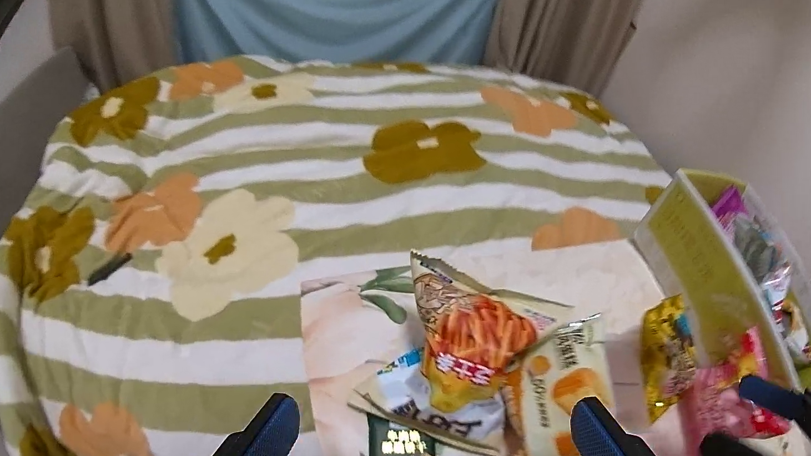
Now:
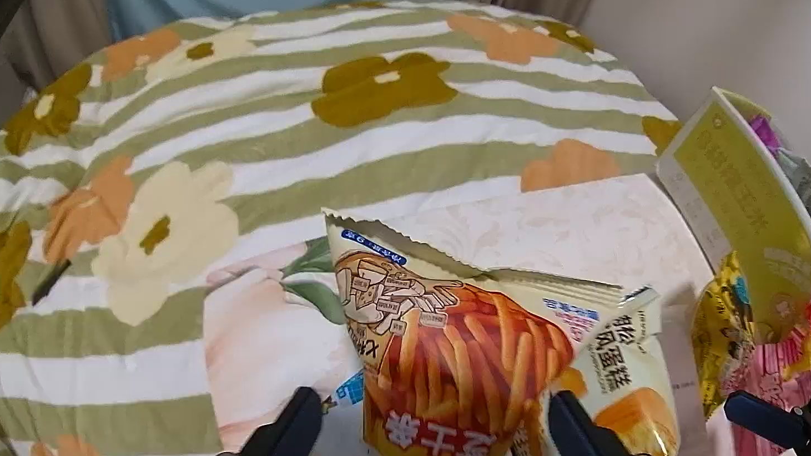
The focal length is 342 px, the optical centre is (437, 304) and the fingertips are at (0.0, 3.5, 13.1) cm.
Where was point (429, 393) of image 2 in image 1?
[461, 344]
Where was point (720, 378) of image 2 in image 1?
[661, 384]
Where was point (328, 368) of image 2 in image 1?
[389, 348]
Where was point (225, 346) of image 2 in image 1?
[317, 329]
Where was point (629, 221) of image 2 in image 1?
[604, 274]
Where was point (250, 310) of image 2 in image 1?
[336, 308]
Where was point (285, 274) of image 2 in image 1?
[362, 289]
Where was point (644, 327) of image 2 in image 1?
[591, 335]
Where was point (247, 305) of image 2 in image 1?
[334, 305]
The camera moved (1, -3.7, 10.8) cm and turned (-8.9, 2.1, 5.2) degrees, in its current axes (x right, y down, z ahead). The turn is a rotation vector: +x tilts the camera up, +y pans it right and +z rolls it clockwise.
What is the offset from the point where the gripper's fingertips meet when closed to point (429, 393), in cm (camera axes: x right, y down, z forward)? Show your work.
In image 1: (461, 344)
Lens distortion: small
With the camera's turn undone = (461, 344) rotated by (8.9, -2.1, -5.2) degrees = (449, 289)
Parallax in y = 289 - 393 = -104 px
Pixels from centre = 289 - 304 = -15 px
Depth = (focal length · move down - pixels from centre · move ahead) / parallax = (342 · (-3.7) - (-15) · 10.8) / (-104) = (-1265.4 - (-162)) / (-104) = -1103.4 / (-104) = 10.6 cm
Right of the camera = (x - centre x) · depth / focal length = (429 - 437) · 10.6 / 342 = -0.2 cm
Down from the camera = (y - centre y) · depth / focal length = (393 - 304) · 10.6 / 342 = 2.8 cm
Offset = (right, down, depth) - fingertips = (-0.2, 2.8, 10.6) - (0.0, 3.5, 13.1) = (-0.2, -0.7, -2.5) cm
Is that point where the fingertips would close? maybe
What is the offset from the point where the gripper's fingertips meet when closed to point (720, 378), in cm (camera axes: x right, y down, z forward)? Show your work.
In image 1: (661, 384)
Lens distortion: too large to triangulate
Depth by eye ≈ 16.7 cm
Right of the camera ≈ 19.1 cm
Down from the camera ≈ 5.0 cm
Offset = (right, down, depth) - fingertips = (19.1, 5.0, 16.7) - (0.0, 3.5, 13.1) = (19.1, 1.5, 3.6) cm
Is that point where the fingertips would close? no
